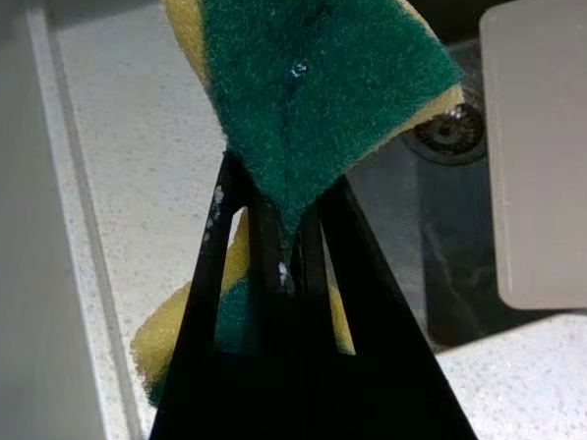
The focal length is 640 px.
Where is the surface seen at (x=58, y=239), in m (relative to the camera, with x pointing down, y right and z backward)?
(0.015, -0.177, -0.465)

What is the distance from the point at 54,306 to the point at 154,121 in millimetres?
195

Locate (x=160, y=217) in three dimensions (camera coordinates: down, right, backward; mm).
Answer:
(-2, -107, -505)

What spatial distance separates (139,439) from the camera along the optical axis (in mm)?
434

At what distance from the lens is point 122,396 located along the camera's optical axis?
44.3 cm

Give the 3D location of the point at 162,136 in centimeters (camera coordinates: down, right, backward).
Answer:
(-7.2, -11.3, -53.7)

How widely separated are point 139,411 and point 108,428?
0.076 ft

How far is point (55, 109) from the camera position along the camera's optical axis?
1.753 ft

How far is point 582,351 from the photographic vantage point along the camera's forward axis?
0.459 metres

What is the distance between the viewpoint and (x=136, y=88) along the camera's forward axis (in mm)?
558

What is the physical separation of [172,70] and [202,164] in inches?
4.11

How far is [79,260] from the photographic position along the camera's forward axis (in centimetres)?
48.1

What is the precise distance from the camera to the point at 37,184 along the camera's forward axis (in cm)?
45.6

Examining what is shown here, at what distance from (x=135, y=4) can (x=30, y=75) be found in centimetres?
13.5

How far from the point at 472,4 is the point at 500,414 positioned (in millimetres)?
532

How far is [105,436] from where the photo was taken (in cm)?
42.7

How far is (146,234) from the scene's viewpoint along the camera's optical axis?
50.0 centimetres
